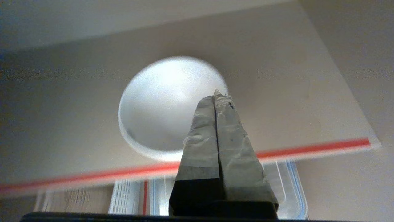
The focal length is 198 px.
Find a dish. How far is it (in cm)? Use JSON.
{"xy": [163, 101], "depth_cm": 25.9}
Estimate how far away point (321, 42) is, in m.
0.29
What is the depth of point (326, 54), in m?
0.28
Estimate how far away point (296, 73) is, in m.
0.28
